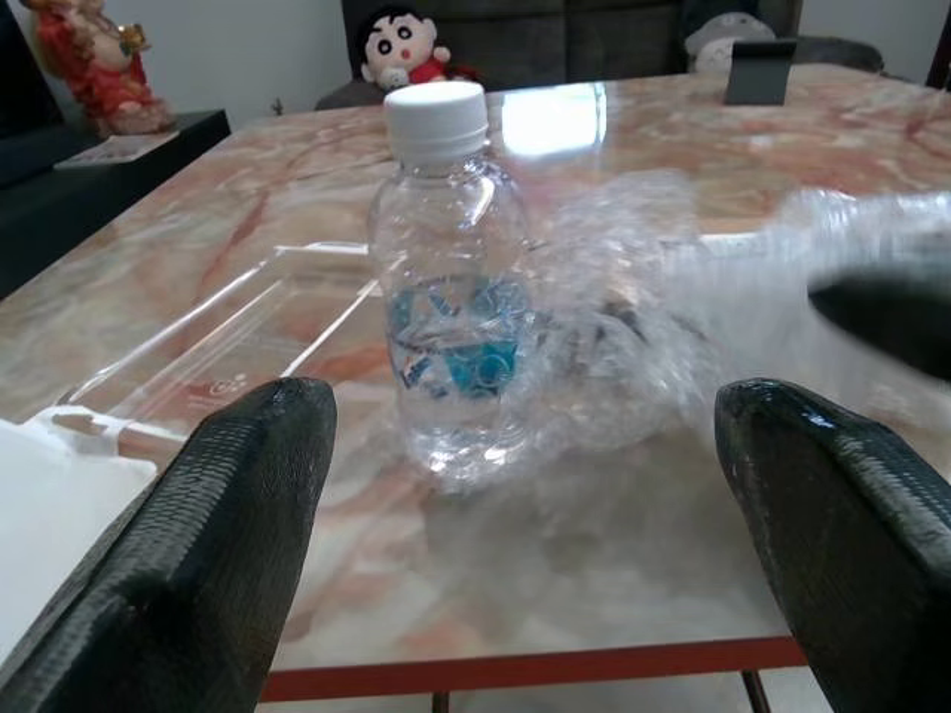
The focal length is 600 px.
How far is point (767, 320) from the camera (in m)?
0.168
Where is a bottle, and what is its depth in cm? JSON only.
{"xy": [448, 219], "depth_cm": 18.1}
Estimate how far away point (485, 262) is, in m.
0.187
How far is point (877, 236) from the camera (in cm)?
16.5
